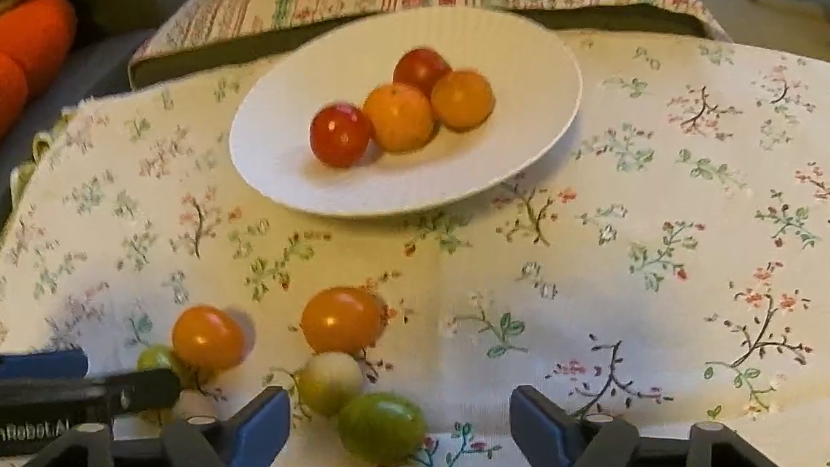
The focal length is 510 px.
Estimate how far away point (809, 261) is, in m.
0.199
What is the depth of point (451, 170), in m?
0.262
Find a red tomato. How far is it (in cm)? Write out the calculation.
Pixel: (339, 127)
Edges: (327, 164), (352, 105)
Span in pixels = √((352 − 327)² + (164 − 105)²) = 64 px
Actual span ≈ 3.6 cm
Distance from the camera = focal length × actual span ÷ span in pixels = 510 × 3.6 ÷ 64 = 28.7 cm
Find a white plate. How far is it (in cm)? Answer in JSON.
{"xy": [531, 71], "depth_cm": 28.2}
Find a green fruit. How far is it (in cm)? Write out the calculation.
Pixel: (381, 427)
Edges: (341, 410), (420, 444)
Span in pixels = √((420 − 341)² + (444 − 410)²) = 86 px
Actual span ≈ 3.4 cm
Distance from the camera = focal length × actual span ÷ span in pixels = 510 × 3.4 ÷ 86 = 20.2 cm
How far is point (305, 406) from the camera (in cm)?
21.7
